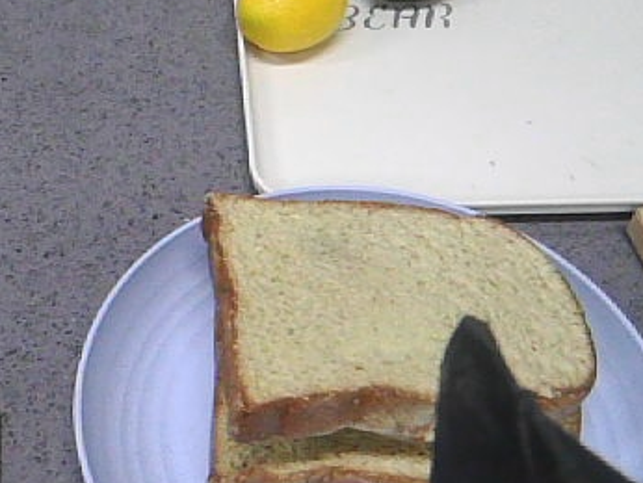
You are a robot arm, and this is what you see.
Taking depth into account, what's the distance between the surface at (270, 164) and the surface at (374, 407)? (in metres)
About 0.201 metres.

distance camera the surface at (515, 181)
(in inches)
Roughly 19.2 inches from the viewpoint.

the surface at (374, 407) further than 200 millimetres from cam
yes

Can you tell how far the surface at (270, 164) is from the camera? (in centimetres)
Maybe 48.0 centimetres.

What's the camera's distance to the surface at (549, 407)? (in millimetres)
About 327 millimetres.

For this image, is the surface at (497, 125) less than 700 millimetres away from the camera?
yes

